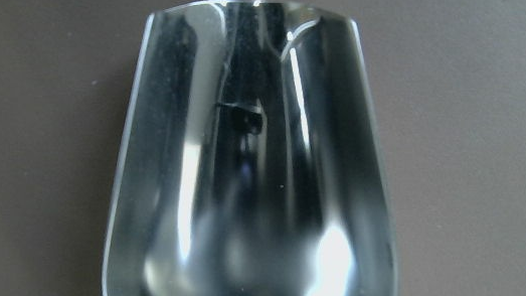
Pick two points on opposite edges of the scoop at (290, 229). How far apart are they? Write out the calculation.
Actual span ≈ 9.7 cm
Edge pixels: (108, 229), (390, 229)
Span in the image = 390 − 108 = 282 px
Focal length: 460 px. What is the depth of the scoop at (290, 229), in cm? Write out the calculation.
Depth = focal length × actual span ÷ span in the image = 460 × 9.7 ÷ 282 = 15.8 cm
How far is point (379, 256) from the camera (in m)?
0.159
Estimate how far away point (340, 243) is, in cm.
15.9
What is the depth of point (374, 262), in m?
0.159
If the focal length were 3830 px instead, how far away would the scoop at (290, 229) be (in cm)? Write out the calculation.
Depth = focal length × actual span ÷ span in the image = 3830 × 9.7 ÷ 282 = 131.7 cm
